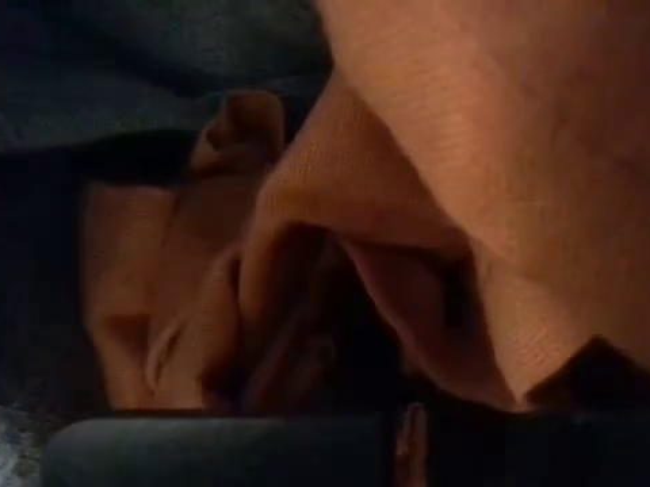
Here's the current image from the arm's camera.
[INFO] pixel (96,223) depth (cm): 13.4
[INFO] pixel (202,188) distance from lens (cm): 13.0
[INFO] estimated depth of pixel (49,233) (cm): 13.7
[INFO] pixel (81,344) z-depth (cm): 13.3
[INFO] pixel (144,38) z distance from camera (cm): 14.1
